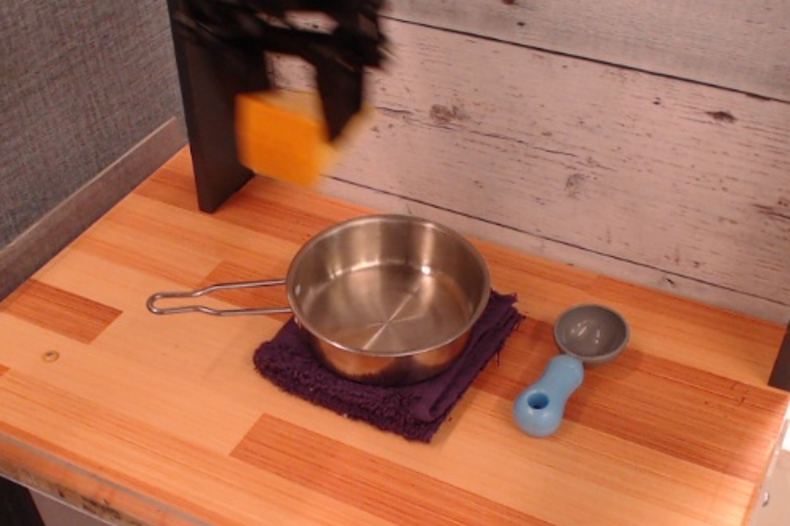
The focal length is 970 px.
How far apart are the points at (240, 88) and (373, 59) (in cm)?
7.3
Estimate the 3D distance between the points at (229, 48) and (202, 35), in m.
0.012
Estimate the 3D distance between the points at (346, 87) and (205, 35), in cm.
6.7
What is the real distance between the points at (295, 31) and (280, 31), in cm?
0.6
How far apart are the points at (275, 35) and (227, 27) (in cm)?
2.4
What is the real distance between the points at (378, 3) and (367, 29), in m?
0.012
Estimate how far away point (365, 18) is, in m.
0.387
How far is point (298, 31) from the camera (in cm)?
41.6
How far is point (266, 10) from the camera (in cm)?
39.7
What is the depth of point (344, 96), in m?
0.414
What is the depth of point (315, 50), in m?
0.405
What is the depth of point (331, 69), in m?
0.404
